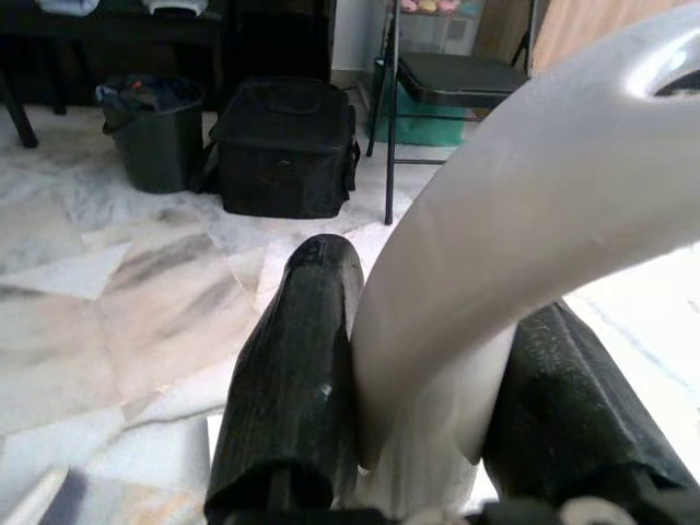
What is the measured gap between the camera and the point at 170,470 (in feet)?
2.429

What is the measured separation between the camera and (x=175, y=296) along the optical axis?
39.96 inches

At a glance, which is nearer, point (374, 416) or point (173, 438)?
point (374, 416)

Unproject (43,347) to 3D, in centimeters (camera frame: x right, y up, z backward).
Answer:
(-62.2, -18.8, -88.3)

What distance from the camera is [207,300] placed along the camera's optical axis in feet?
3.345

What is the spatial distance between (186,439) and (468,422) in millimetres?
841

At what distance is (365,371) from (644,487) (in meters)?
0.048

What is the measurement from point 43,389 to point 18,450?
0.111 m

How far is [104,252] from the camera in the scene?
1101 mm

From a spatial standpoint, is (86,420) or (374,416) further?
(86,420)

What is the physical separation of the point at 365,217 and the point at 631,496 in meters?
1.271

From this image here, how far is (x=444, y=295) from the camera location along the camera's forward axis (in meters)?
0.071

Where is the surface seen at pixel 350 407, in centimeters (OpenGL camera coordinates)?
(0.0, -2.2, -6.2)

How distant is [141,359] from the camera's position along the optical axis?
88.8 centimetres

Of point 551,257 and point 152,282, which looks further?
point 152,282

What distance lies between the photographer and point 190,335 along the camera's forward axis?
94.1 cm

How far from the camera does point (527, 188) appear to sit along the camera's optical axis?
67 mm

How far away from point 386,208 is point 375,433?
4.103ft

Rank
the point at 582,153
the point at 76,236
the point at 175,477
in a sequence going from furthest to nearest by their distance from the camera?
the point at 76,236 → the point at 175,477 → the point at 582,153

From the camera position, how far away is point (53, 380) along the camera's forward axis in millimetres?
836

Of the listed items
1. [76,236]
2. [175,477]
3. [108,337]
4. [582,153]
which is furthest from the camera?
[76,236]

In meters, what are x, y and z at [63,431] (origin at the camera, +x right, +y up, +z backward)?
(-0.506, -0.314, -0.770)

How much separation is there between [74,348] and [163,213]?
46.9 centimetres
